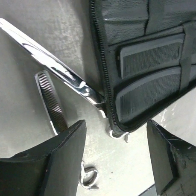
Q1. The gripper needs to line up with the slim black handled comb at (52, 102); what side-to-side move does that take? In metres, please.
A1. left 0.050

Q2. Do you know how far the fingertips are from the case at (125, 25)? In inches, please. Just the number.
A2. 3.2

